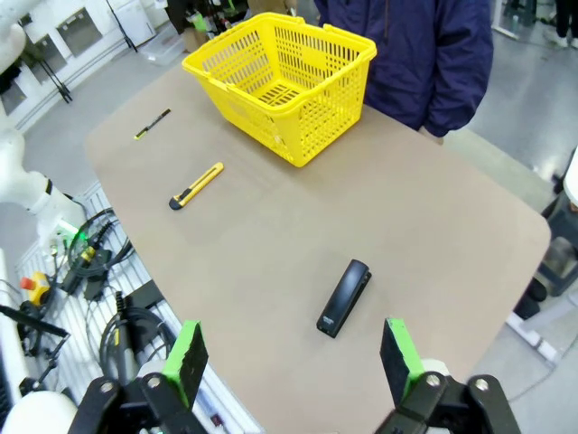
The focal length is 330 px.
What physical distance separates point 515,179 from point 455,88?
1.265 metres

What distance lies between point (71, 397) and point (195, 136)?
759 millimetres

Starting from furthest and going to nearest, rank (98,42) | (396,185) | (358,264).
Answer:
(98,42) → (396,185) → (358,264)

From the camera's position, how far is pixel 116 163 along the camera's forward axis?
0.804 m

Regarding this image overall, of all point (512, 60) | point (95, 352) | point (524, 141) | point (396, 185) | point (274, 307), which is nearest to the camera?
point (274, 307)

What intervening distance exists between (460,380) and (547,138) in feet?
6.804

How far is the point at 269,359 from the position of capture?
0.478m

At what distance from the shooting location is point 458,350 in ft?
1.388

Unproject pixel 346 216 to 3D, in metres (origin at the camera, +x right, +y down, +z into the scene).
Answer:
(0.102, -0.016, 0.578)

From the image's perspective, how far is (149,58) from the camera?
2.980 m

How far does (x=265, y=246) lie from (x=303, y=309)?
0.137 m

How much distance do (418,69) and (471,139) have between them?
4.352ft

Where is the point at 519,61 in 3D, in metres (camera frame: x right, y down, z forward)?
(1.979, -1.410, 2.058)

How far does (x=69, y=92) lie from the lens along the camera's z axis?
3132 millimetres

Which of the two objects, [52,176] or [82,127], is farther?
[82,127]

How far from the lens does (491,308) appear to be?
1.446ft

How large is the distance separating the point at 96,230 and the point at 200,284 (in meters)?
0.545

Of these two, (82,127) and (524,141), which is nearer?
(524,141)

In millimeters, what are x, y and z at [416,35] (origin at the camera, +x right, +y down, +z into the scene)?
(285, -424, 609)

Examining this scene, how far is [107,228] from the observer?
87.5cm

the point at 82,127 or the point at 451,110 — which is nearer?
the point at 451,110

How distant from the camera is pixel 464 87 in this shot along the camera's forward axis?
0.656m

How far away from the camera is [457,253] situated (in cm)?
49.9
